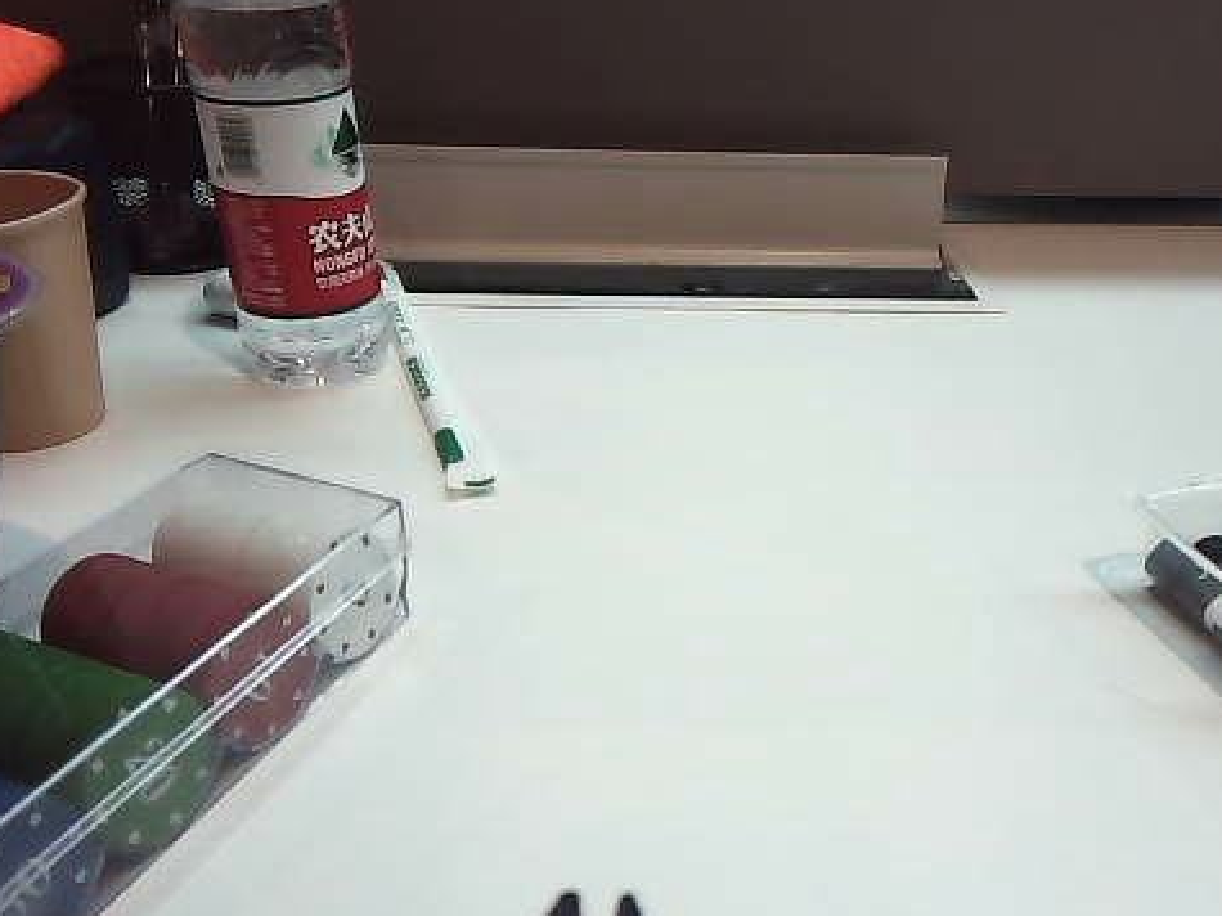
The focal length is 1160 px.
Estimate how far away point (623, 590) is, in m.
0.394
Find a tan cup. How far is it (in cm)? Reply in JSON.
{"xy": [34, 361], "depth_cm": 45.7}
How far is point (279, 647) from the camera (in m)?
0.320
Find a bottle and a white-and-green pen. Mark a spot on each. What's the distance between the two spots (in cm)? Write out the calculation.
Bottle: pixel (258, 9), depth ≈ 45.0 cm
White-and-green pen: pixel (469, 472), depth ≈ 45.4 cm
Gap in the image plane ≈ 19.4 cm
Depth gap = 45.4 - 45.0 = 0.4 cm
Straight-line distance = sqrt(gap in the image plane^2 + depth gap^2) = sqrt(19.4^2 + 0.4^2) = 19.4 cm
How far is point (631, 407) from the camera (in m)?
0.517
